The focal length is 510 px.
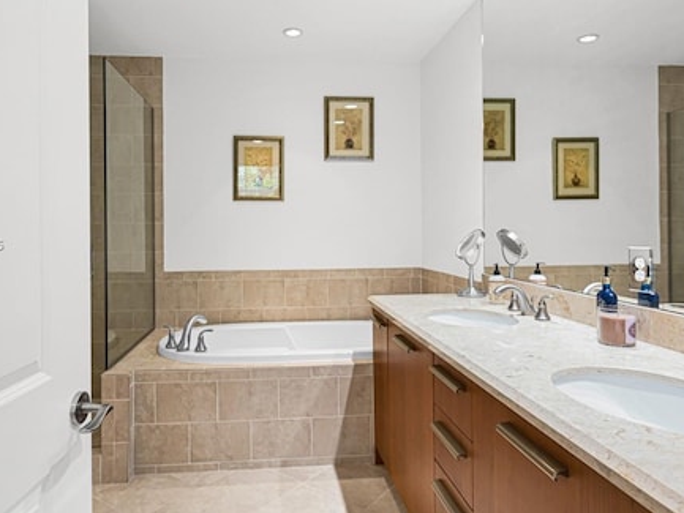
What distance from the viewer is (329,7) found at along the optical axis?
272 centimetres

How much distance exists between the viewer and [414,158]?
375cm

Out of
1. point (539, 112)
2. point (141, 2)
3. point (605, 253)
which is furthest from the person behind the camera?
point (141, 2)

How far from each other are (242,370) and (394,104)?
7.13ft

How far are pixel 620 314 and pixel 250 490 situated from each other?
1.80m

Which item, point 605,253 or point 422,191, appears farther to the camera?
point 422,191

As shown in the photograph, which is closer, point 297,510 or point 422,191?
point 297,510

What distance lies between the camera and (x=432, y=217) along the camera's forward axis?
11.6ft

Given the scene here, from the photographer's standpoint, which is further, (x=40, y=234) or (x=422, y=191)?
(x=422, y=191)

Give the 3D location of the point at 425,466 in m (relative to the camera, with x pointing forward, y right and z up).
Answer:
(1.85, 0.29, -0.74)

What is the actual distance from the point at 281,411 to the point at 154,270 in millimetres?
1443

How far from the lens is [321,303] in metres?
3.65

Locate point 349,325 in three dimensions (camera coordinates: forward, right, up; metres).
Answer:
(3.61, 0.05, -0.48)

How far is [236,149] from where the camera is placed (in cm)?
353

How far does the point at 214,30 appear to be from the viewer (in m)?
3.00

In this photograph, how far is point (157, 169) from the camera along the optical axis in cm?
344

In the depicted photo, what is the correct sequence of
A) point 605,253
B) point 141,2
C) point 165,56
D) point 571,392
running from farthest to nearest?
point 165,56 > point 141,2 > point 605,253 > point 571,392

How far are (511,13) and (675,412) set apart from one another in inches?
72.6

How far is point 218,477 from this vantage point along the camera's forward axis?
2.58m

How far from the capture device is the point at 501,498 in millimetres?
1250

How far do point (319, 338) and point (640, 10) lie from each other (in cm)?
258

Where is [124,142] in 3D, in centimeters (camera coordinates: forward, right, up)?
(288, -126, 66)

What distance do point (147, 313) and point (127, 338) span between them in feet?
1.45
